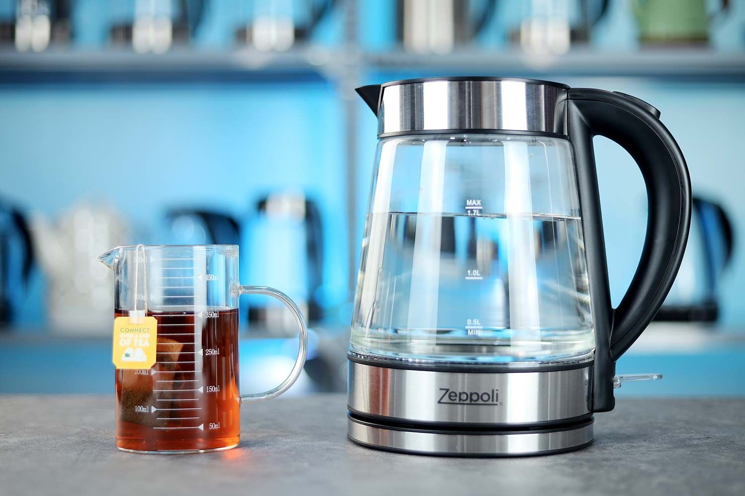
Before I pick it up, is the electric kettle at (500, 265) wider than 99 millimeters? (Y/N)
Y
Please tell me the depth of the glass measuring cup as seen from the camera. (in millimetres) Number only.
835
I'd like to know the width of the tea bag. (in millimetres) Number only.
39
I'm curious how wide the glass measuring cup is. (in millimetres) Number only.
134
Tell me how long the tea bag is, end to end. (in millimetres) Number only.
60
